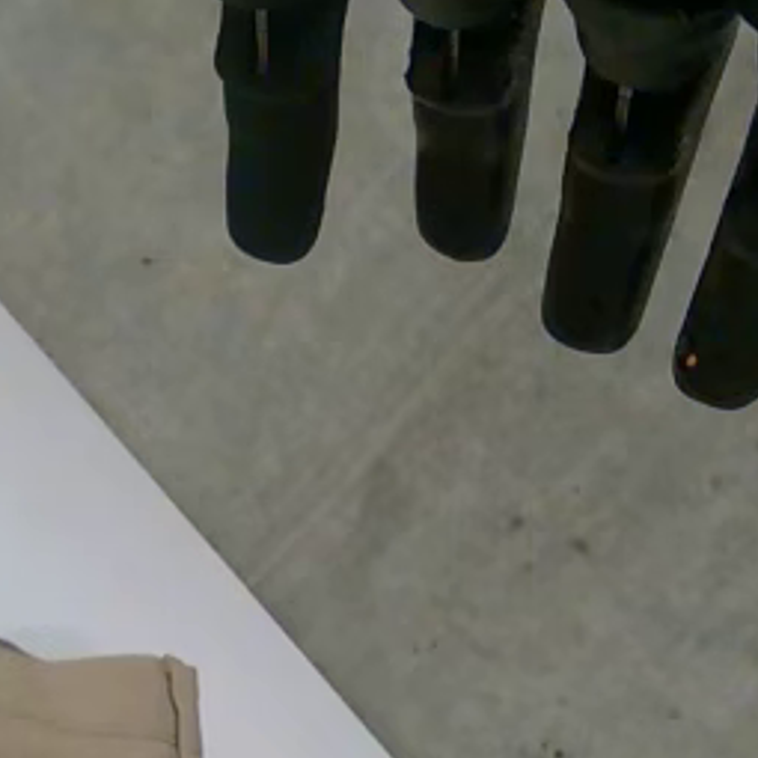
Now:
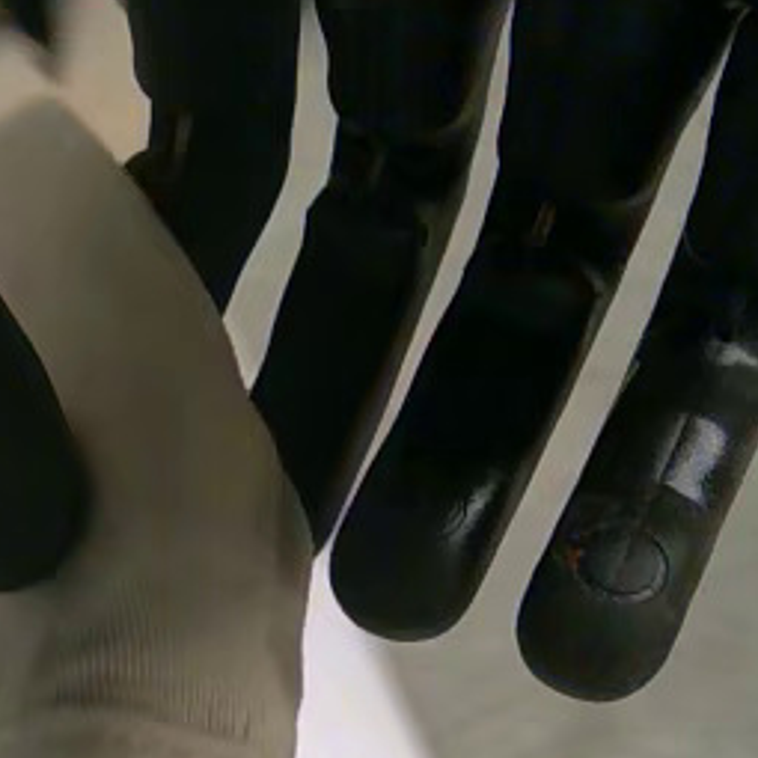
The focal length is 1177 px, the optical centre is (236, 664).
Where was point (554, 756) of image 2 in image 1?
[357, 542]
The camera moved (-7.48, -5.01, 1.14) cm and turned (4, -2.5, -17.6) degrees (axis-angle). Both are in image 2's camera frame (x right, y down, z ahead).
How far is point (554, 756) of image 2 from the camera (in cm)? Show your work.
Same point in image 1: (357, 542)
Lens distortion: small
Without the rotation = (357, 542) rotated by (-4, 2.5, 17.6) degrees = (427, 673)
Disparity in x = 427 − 554 = -127 px
Pixels from centre = 427 − 236 = 191 px
Depth = (focal length × move right − pixels from centre × move ahead) ÷ disparity = (1177 × (-7.48) − 191 × 1.14) ÷ (-127) = (-8803.96 − 217.74) ÷ (-127) = -9021.7 ÷ (-127) = 71.0 cm
